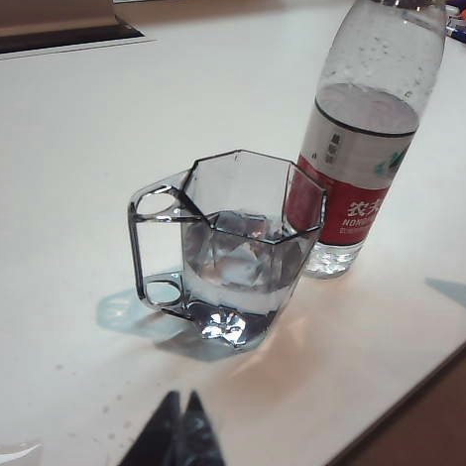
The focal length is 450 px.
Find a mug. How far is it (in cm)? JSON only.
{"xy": [248, 208], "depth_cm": 28.7}
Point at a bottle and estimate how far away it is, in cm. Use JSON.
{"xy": [384, 58], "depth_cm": 23.7}
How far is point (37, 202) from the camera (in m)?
0.363
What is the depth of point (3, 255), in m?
0.319
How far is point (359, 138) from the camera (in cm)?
25.5
